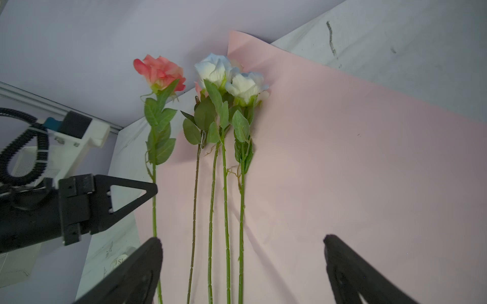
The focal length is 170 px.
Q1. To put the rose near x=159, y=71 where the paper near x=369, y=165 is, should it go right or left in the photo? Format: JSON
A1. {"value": "right"}

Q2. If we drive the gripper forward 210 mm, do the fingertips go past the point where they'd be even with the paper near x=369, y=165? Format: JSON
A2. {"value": true}

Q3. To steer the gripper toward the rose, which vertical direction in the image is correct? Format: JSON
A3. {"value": "up"}

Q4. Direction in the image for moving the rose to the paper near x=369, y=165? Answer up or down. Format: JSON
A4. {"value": "down"}

